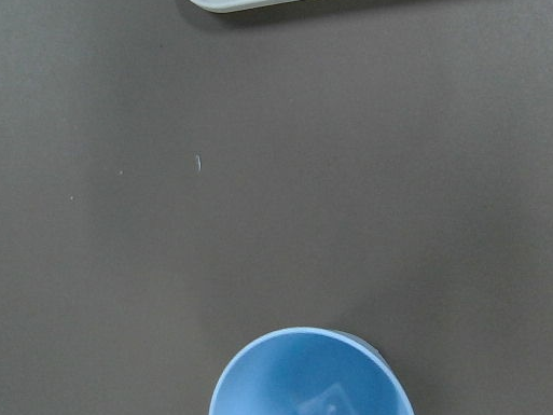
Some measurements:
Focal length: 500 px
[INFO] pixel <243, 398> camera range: 21.1 cm
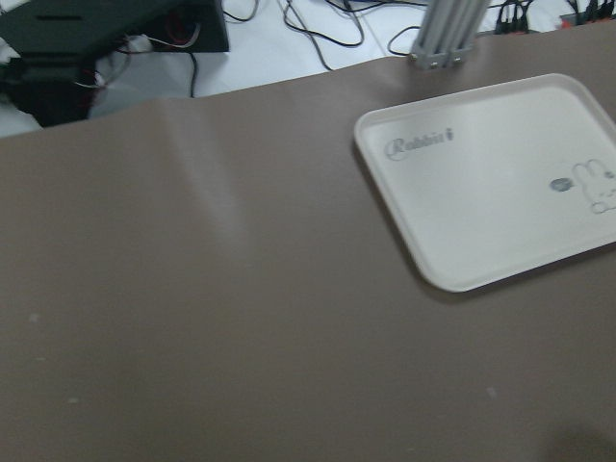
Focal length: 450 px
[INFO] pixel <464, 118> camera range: 52.3 cm
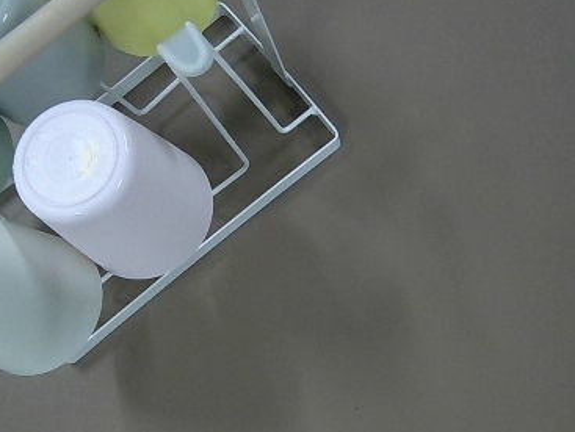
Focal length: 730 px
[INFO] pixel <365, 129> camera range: 47.4 cm
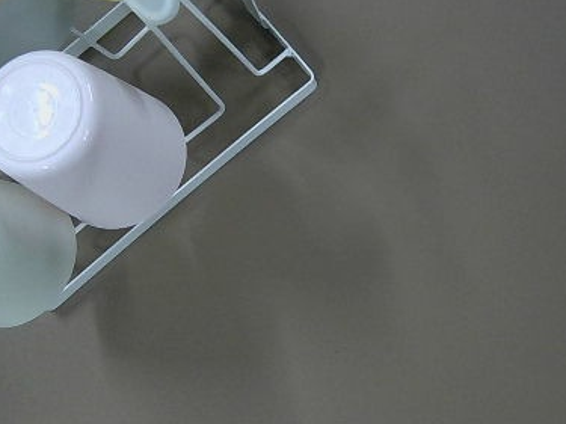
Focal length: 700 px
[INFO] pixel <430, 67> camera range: 44.1 cm
